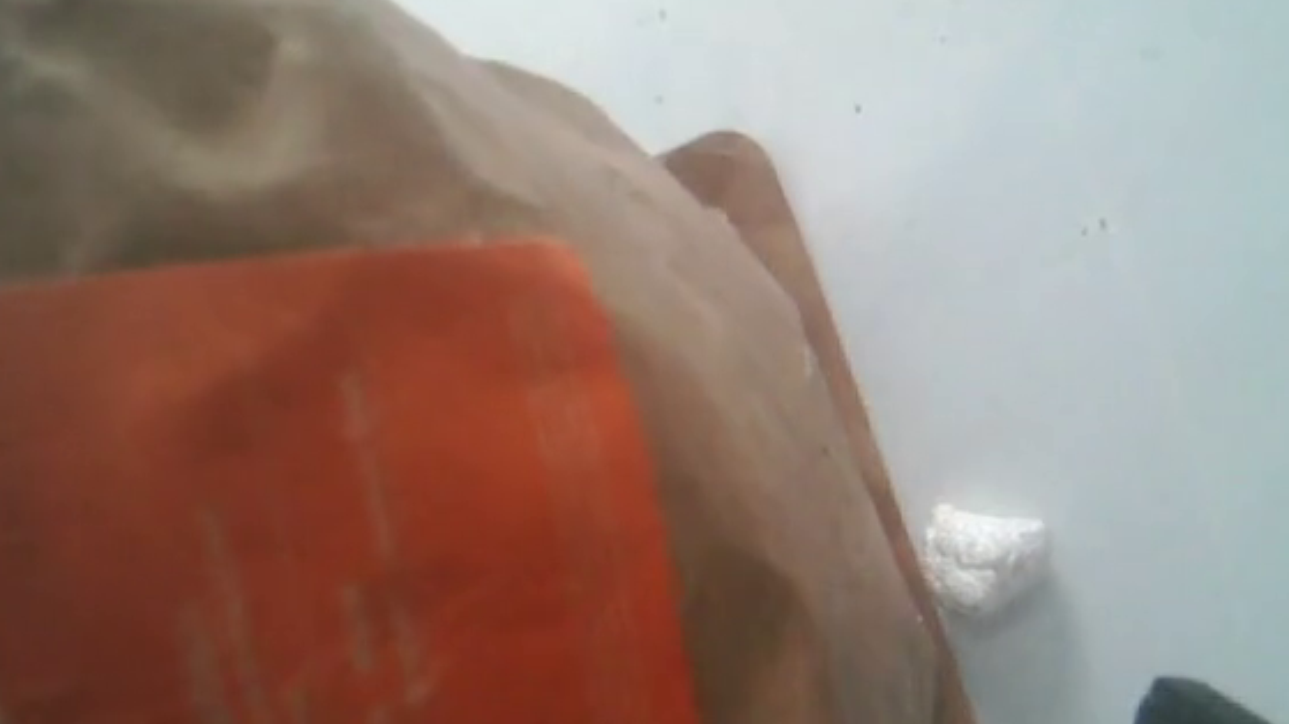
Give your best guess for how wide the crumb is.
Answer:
Best guess: 1.8 cm.
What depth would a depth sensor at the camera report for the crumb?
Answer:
17.9 cm from the camera.
